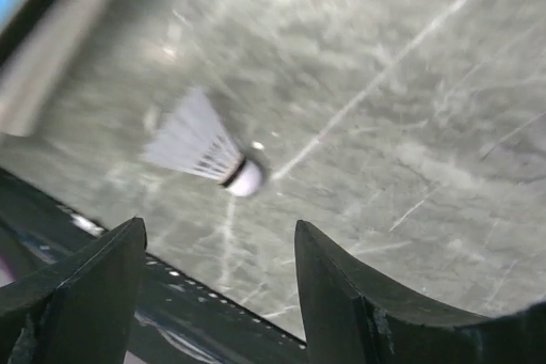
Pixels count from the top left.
In the gripper's forward direction, the gap from the tips to the white shuttlecock at pixel x=193, y=142 measures 107 mm.
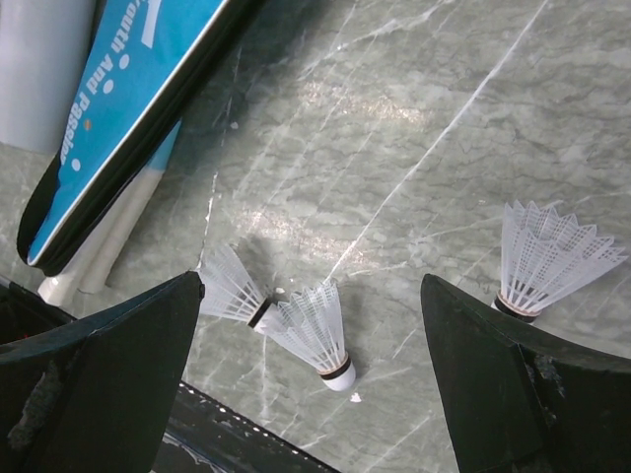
In the gripper's forward direction, the gap from the tips to the white shuttlecock at pixel x=306, y=325 measures 43 mm.
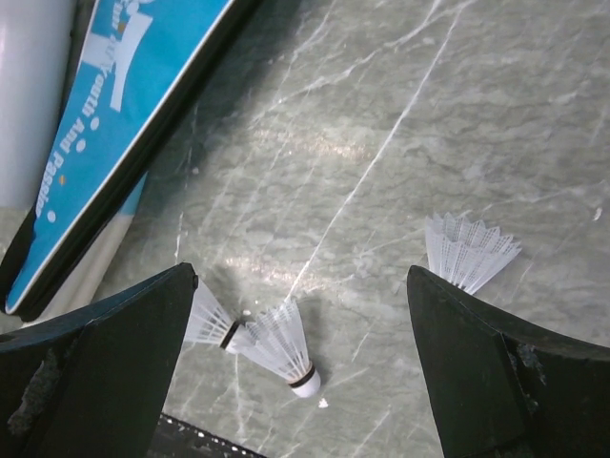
In the gripper's forward direction, the gap from the tips to the white shuttlecock at pixel x=467, y=252 measures 86 mm.
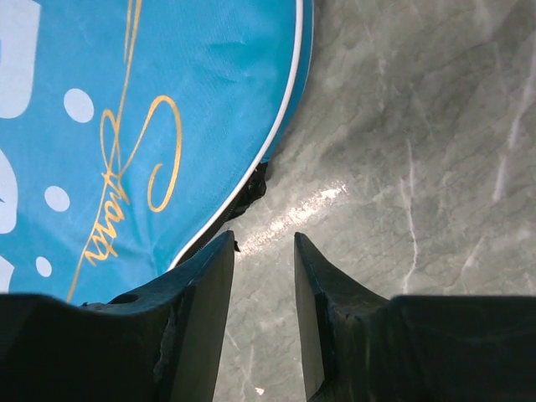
In the gripper's forward direction, the gap from the tips to the bag at pixel x=144, y=109 measures 67 mm.
